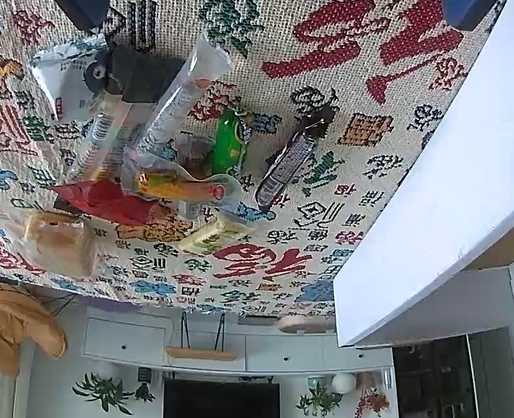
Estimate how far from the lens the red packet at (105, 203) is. 0.303 m
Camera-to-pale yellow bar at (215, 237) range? 0.393 m
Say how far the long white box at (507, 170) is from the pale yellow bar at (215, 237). 0.278 m
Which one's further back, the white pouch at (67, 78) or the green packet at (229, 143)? The green packet
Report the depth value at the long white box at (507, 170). 0.183 m
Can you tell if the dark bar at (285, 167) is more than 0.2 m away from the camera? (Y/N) Y
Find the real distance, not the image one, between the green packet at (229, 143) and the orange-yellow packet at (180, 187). 0.054 m
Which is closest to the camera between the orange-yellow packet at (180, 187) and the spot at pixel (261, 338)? The orange-yellow packet at (180, 187)
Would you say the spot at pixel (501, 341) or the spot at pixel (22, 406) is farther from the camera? The spot at pixel (501, 341)
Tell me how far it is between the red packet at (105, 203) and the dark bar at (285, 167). 0.146 m
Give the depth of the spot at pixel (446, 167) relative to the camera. 0.250 m
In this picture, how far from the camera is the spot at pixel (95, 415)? 2.477 m
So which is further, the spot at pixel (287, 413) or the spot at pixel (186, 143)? The spot at pixel (287, 413)
